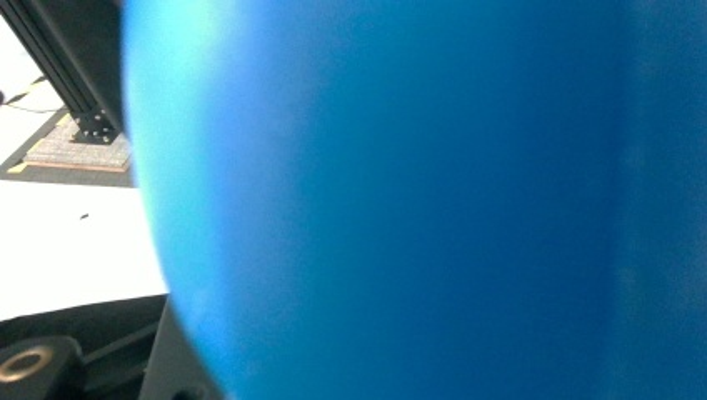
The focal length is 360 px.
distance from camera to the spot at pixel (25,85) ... 73.6 cm.
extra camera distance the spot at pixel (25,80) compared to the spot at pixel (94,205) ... 18.5 cm.
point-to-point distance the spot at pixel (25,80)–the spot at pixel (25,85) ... 1.1 cm.
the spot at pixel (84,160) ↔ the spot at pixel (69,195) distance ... 11.5 cm.
